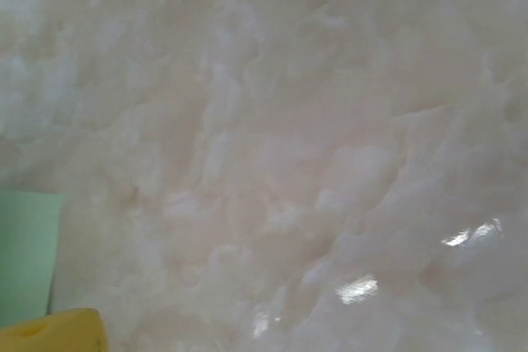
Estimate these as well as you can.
1. How far ahead of the fingertips is the green paper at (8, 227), measured along the gripper's pointing direction? Give it in m. No need to be exact. Leave out the unit.
0.16
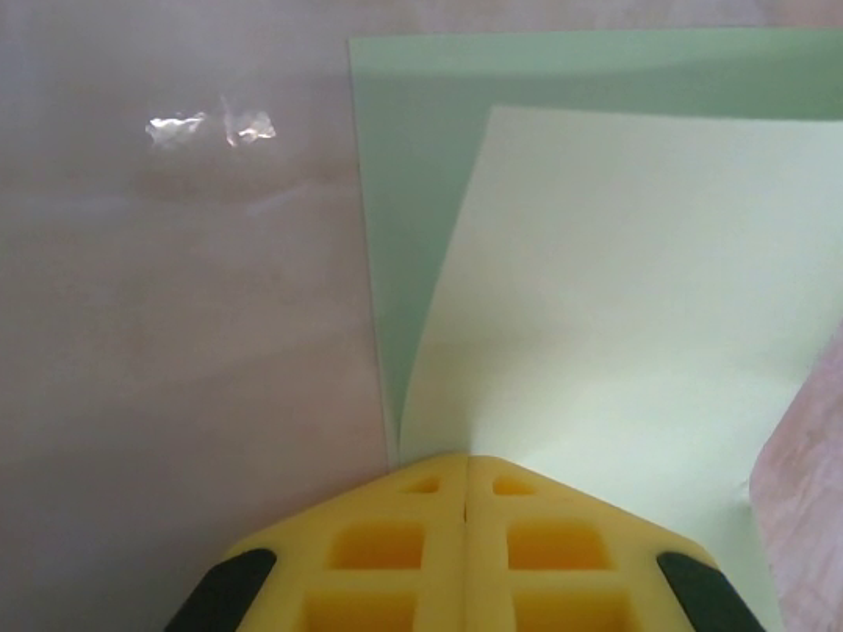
2. How far ahead of the fingertips is the paper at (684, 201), measured along the gripper's pointing direction? Give it in m. No need to be exact. Leave out the unit.
0.03
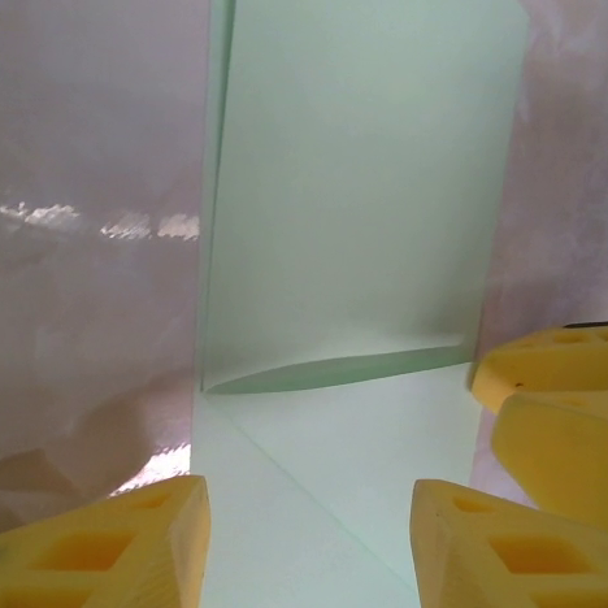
3. How far ahead of the fingertips is the paper at (369, 116), measured along the gripper's pointing direction? Give it in m. No need to be exact. Leave out the unit.
0.06
